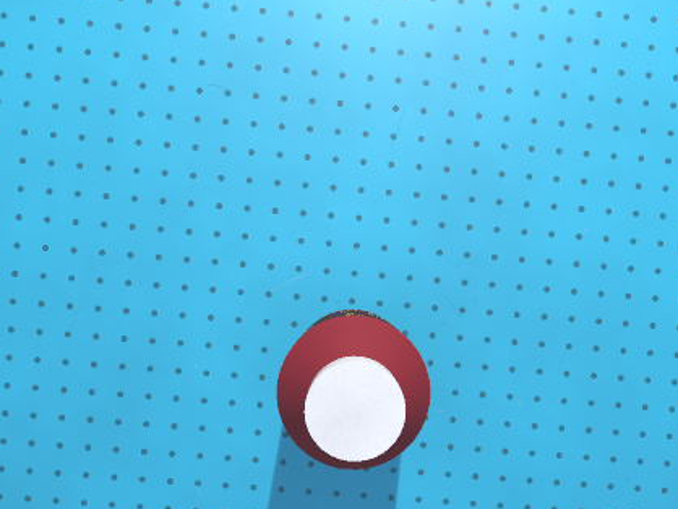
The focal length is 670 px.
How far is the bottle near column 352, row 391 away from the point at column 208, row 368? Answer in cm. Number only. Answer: 12.8
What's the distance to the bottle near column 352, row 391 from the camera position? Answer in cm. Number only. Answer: 19.7
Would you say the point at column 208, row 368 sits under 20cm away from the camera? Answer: Nope.
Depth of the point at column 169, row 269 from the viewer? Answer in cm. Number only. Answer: 30.9
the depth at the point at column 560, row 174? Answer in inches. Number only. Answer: 12.2
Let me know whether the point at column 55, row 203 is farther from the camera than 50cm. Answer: Nope.
